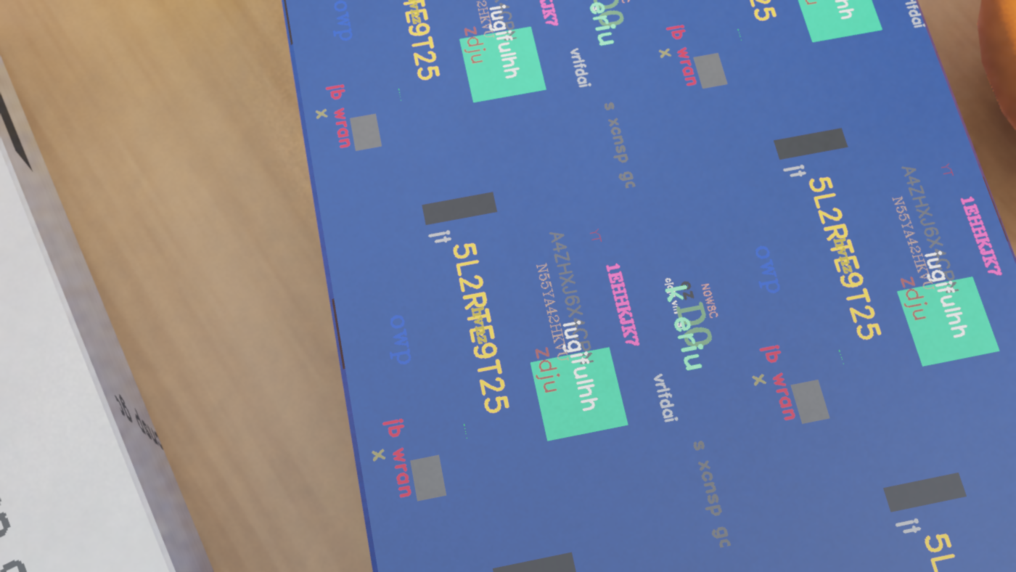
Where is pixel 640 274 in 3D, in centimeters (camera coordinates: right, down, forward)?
(2.0, -0.2, 18.4)

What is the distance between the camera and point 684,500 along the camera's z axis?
0.564ft

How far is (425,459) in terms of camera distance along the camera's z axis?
0.174 m

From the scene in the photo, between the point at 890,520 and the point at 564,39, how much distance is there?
91 mm

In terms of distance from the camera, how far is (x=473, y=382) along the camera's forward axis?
17.8 cm

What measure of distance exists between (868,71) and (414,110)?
0.074 metres

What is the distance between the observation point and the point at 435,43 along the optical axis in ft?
0.652

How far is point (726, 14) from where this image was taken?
20.1cm

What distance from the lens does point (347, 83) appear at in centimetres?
19.6

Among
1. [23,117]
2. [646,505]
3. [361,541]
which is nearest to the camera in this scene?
[646,505]

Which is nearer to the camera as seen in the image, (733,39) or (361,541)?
(733,39)

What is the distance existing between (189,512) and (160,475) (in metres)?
0.015

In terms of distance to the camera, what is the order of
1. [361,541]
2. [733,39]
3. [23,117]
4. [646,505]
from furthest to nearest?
[23,117]
[361,541]
[733,39]
[646,505]

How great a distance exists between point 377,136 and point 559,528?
6.8cm

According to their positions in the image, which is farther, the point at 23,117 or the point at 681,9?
the point at 23,117

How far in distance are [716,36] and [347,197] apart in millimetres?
66

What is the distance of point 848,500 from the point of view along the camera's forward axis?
0.172 meters

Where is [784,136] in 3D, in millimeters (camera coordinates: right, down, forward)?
(44, -24, 193)

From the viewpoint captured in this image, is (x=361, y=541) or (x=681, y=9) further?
(x=361, y=541)

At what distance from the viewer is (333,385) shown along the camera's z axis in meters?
0.246

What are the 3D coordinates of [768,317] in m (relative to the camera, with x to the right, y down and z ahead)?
(0.039, 0.005, 0.182)

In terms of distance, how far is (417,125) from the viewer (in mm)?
193
